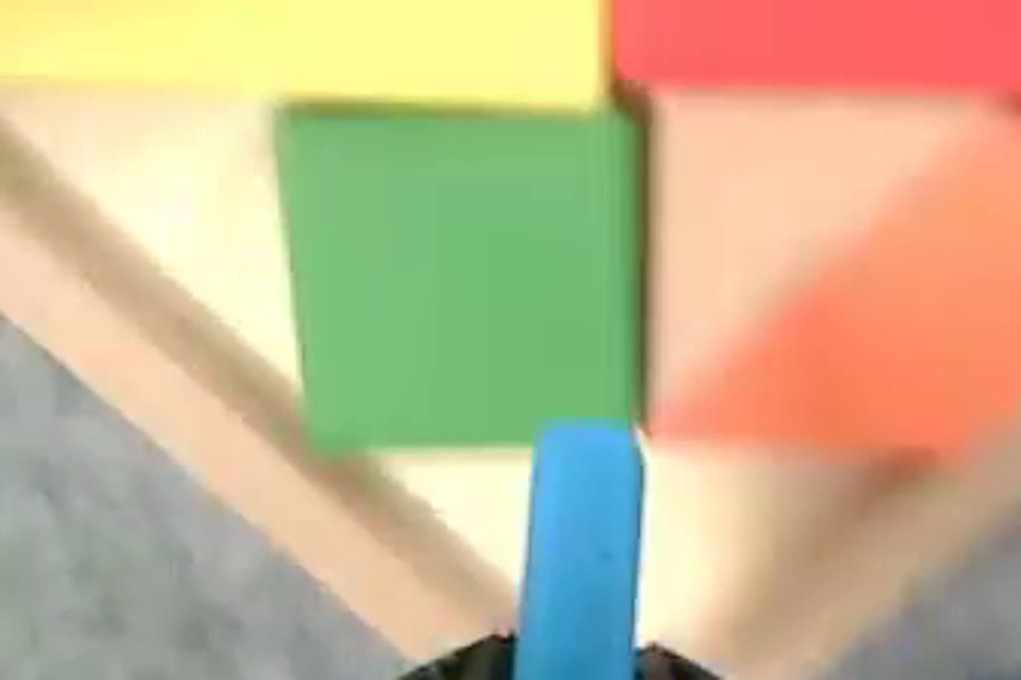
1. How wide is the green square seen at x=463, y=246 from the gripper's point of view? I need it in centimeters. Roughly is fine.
about 4 centimeters
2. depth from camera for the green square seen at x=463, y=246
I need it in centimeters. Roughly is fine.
about 14 centimeters
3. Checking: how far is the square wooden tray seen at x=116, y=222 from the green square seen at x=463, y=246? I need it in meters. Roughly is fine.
about 0.04 meters
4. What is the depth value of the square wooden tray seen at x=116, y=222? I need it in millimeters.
about 146 millimeters
